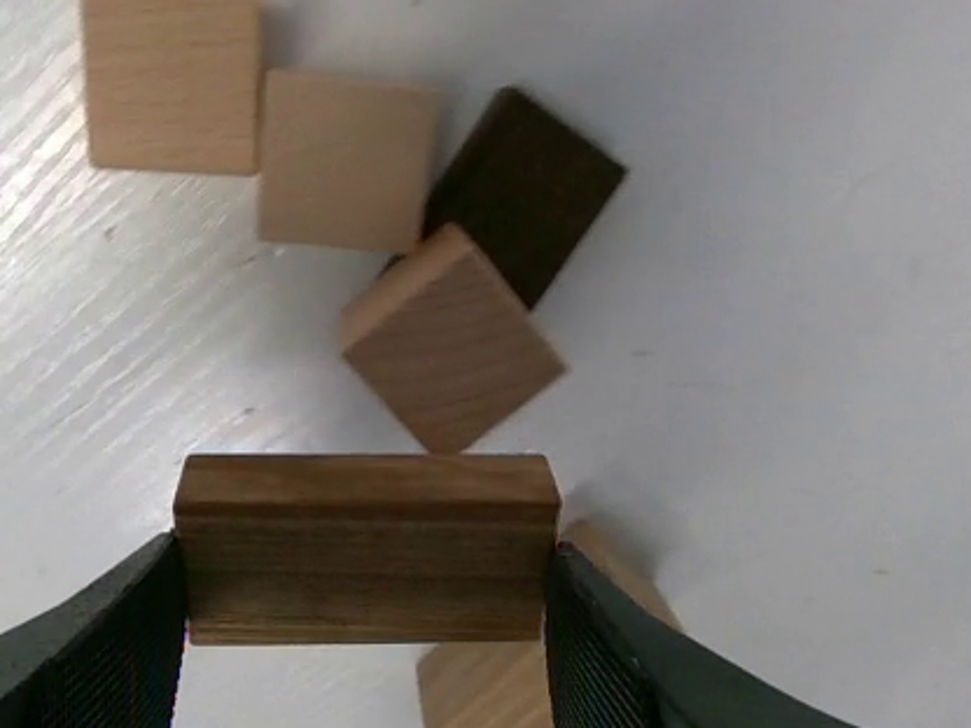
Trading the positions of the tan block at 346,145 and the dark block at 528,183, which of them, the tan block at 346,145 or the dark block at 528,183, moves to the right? The tan block
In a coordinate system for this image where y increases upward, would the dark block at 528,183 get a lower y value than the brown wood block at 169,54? Yes
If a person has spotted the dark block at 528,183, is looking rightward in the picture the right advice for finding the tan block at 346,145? No
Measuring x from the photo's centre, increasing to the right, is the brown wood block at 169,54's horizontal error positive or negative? Negative
